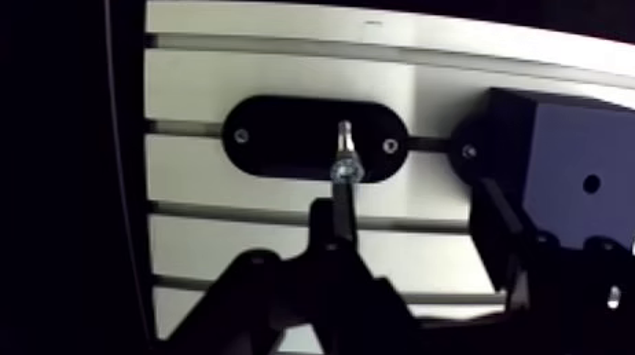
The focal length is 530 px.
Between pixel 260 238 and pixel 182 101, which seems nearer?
pixel 182 101

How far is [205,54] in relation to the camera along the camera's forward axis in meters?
0.288

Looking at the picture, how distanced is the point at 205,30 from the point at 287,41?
0.047 m

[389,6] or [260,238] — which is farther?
[260,238]

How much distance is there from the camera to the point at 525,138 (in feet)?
0.772

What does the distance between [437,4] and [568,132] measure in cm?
10.7

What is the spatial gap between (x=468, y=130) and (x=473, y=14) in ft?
0.219

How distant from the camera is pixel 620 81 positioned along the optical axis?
295 mm

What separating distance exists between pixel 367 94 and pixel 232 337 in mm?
211

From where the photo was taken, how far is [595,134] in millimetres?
228

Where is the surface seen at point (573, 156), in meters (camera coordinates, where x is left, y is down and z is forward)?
(-0.122, -0.009, 0.231)

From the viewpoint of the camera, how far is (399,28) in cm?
28.3

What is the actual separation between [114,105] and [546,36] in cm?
26.0

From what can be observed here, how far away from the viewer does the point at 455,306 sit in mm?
331

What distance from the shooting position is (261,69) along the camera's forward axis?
29.1cm

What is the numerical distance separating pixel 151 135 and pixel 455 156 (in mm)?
177

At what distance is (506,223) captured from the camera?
14.6cm

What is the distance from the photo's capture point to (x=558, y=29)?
28.4 cm

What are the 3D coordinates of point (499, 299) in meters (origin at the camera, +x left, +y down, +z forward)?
(-0.120, 0.082, 0.329)

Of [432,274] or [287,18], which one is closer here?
[287,18]

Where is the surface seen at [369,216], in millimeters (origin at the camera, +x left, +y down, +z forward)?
(-31, 24, 317)
